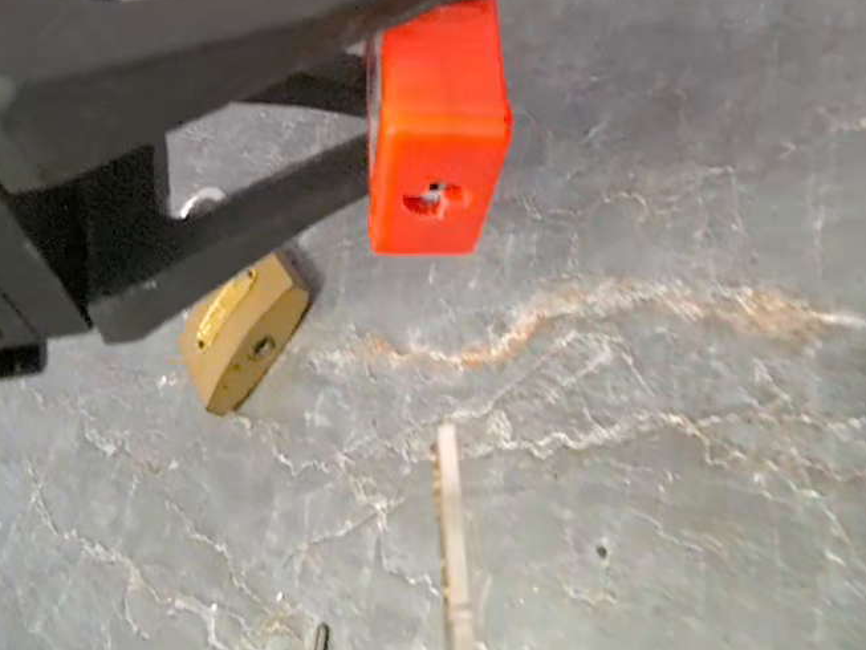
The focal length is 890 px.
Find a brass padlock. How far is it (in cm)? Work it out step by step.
Pixel: (244, 320)
Opposite edges: (194, 380), (298, 276)
Apparent size = √((298 - 194)² + (380 - 276)²) = 147 px
Physical size ≈ 5.7 cm
Depth = focal length × physical size / apparent size = 890 × 5.7 / 147 = 34.5 cm
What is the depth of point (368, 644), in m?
0.26
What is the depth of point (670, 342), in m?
0.23
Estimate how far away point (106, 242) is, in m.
0.16
